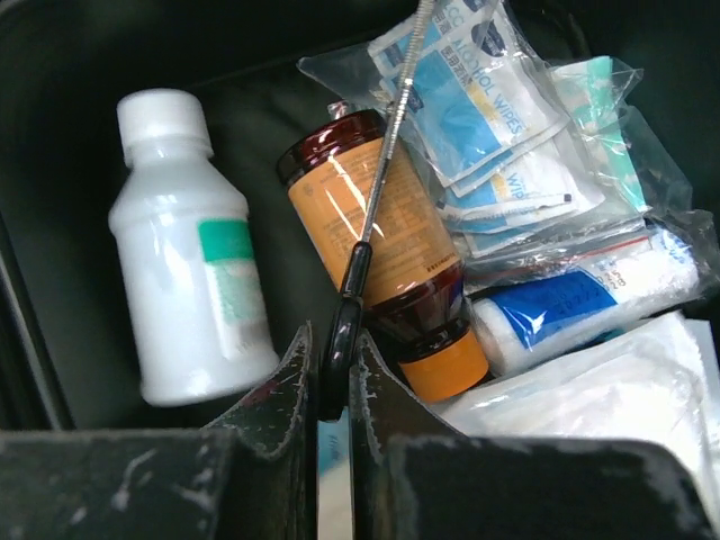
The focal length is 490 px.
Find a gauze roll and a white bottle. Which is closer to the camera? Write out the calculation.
Gauze roll: pixel (585, 297), depth ≈ 16.9 cm
White bottle: pixel (185, 259), depth ≈ 14.8 cm
Depths: 14.8 < 16.9
Closer to the camera: white bottle
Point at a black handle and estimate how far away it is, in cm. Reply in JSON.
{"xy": [356, 270], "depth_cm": 13.0}
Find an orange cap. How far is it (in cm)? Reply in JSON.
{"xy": [446, 367], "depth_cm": 15.6}
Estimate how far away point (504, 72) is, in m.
0.17
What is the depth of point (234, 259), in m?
0.16
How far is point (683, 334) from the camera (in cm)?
17.0
